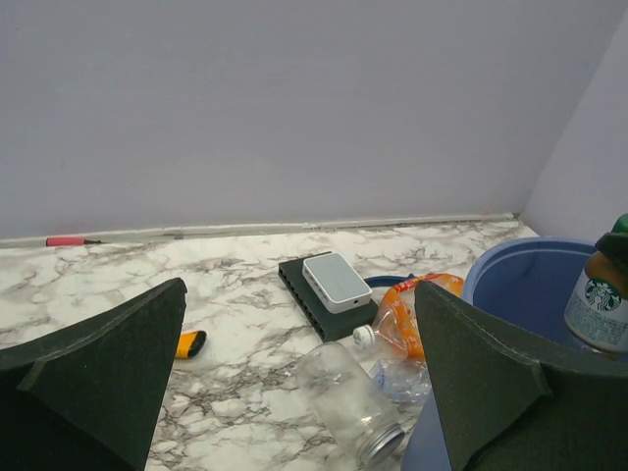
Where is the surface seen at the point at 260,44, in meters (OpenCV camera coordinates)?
(-0.086, -0.296, 0.579)

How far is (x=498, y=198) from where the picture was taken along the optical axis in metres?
0.917

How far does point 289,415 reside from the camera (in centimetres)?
44.8

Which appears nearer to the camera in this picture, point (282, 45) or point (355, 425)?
point (355, 425)

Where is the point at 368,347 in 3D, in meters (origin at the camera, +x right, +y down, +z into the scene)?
(0.067, 0.142, 0.506)

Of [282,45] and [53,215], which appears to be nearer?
[282,45]

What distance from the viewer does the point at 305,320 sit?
572 millimetres

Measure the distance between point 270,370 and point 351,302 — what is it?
0.490 feet

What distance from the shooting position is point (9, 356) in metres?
0.078

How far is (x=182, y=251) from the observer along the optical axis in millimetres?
659

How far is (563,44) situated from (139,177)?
812 mm

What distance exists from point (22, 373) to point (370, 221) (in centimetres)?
77.5

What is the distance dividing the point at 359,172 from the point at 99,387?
706mm

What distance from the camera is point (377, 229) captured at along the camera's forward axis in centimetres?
80.2

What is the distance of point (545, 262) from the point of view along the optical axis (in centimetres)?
31.7

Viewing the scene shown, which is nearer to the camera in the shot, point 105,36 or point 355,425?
point 355,425

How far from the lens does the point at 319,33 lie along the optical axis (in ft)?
1.940

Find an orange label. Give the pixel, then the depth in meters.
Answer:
[404,320], 0.535 meters
